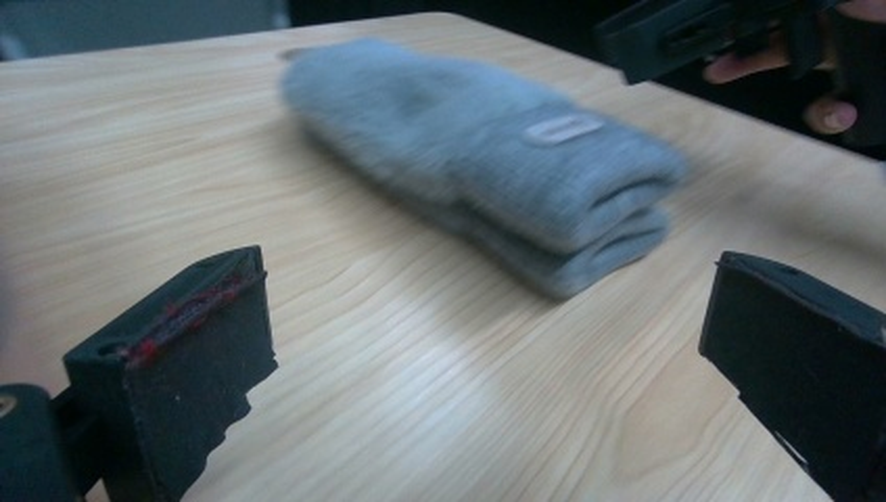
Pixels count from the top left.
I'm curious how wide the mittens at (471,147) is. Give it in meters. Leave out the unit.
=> 0.088
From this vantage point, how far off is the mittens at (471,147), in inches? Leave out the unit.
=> 7.6
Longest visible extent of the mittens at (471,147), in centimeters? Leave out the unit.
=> 21.9
